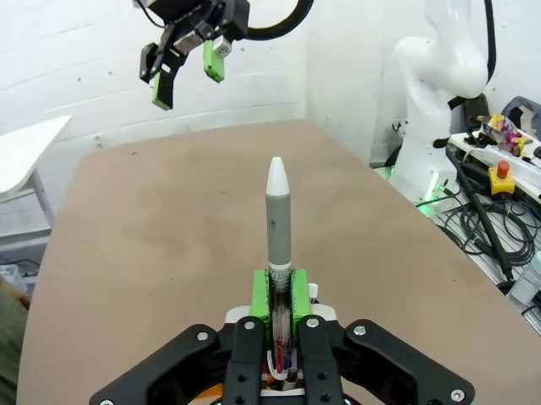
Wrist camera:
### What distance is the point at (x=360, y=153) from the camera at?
approximately 202.6 centimeters

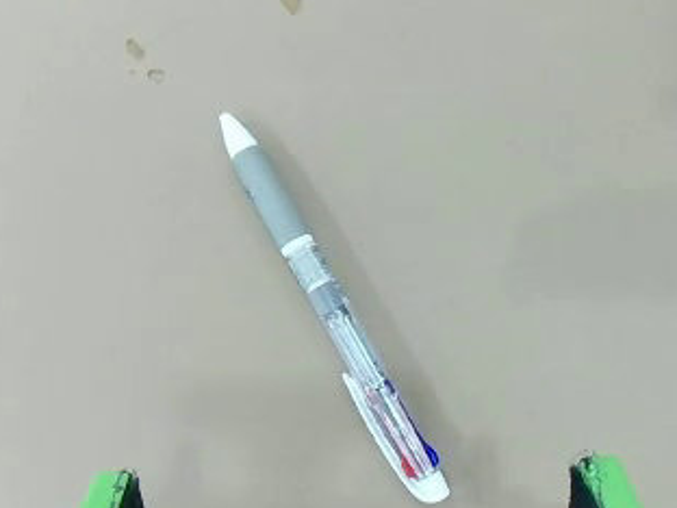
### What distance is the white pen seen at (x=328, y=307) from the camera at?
approximately 24.1 centimeters

